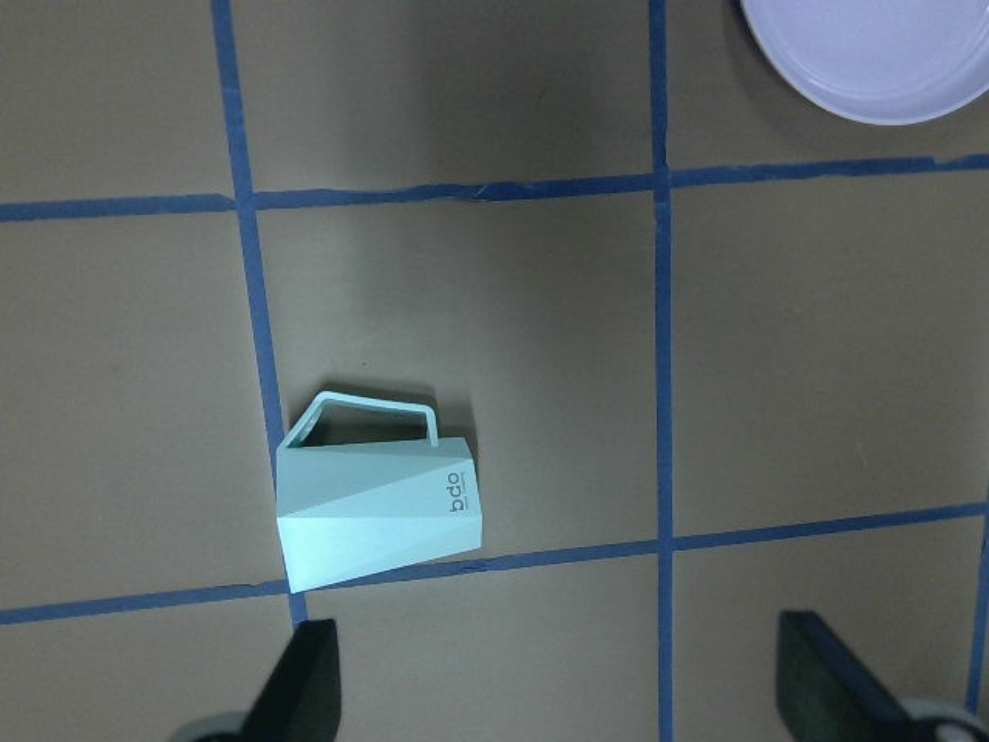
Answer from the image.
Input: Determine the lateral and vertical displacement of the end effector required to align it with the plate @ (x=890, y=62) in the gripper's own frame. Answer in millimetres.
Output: 218 mm right; 211 mm up
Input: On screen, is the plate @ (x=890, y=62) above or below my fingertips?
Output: above
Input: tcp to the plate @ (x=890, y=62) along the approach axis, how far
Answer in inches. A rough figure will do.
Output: 11 in
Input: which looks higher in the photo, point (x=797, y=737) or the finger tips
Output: the finger tips
